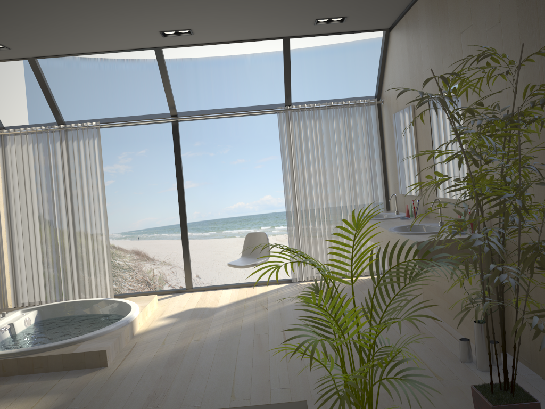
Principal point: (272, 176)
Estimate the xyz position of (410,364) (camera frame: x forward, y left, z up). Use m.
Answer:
(3.03, -0.88, -1.21)

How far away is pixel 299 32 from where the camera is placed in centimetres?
489

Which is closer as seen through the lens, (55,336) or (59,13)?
(59,13)

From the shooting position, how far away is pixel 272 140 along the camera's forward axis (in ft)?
52.2

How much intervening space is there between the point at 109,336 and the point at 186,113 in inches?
111

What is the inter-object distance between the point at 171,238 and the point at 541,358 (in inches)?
543

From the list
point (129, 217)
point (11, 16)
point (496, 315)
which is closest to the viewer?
point (496, 315)

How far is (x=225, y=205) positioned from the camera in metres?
15.9

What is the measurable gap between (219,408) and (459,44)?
2894 millimetres

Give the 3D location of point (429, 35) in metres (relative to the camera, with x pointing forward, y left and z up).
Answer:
(3.95, -1.31, 1.18)

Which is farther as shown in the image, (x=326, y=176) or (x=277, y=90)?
(x=277, y=90)

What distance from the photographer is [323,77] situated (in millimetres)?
15695

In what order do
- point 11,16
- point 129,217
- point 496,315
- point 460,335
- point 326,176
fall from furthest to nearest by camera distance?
1. point 129,217
2. point 326,176
3. point 11,16
4. point 460,335
5. point 496,315

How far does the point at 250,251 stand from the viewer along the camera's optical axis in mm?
5360

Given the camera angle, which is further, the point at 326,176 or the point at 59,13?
the point at 326,176

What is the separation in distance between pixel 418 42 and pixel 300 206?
7.44 ft

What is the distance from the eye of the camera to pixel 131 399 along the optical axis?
2.88 m

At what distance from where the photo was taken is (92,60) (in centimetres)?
1480

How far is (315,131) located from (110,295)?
3089 mm

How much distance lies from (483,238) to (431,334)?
1.65 meters

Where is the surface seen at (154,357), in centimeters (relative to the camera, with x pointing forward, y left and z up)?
(355, 89, -137)

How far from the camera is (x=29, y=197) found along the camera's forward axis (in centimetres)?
551

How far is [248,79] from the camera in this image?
15946 mm
